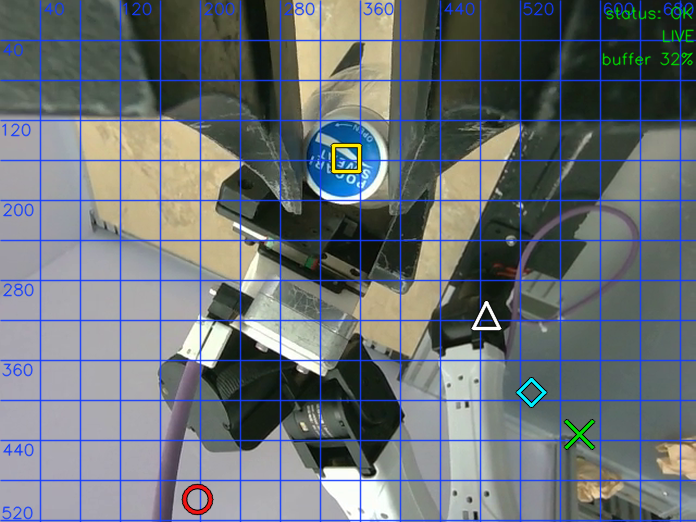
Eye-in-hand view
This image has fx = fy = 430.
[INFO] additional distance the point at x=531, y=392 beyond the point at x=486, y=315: 19.4 centimetres
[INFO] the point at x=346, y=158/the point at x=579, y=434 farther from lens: the point at x=579, y=434
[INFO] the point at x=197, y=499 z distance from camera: 60.2 centimetres
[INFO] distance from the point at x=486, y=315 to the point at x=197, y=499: 47.7 centimetres
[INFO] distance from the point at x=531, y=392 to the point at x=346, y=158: 70.1 centimetres
